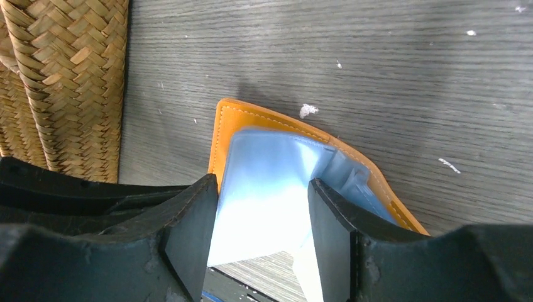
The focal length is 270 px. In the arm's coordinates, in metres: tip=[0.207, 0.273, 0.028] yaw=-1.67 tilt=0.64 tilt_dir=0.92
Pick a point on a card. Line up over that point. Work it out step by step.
Card: pixel (264, 170)
Spot straight below the gripper: (262, 182)
Offset right in the picture ≈ 0.006 m
Offset up in the picture ≈ 0.016 m
Picture right, in the arm's axes = (cos(yaw), sin(yaw)) = (cos(-1.67), sin(-1.67)) = (-0.099, -0.995)
Picture up, in the arm's axes = (-sin(yaw), cos(yaw)) = (0.995, -0.099)
Move = offset right × picture right + offset up × picture up = 0.006 × (-0.099, -0.995) + 0.016 × (0.995, -0.099) = (0.015, -0.008) m
New position = tip + move = (0.207, 0.273) + (0.015, -0.008) = (0.222, 0.265) m
Distance to move = √(0.015² + (-0.008)²) = 0.017 m
Already lined up (within 0.02 m)? 0.017 < 0.02, so yes
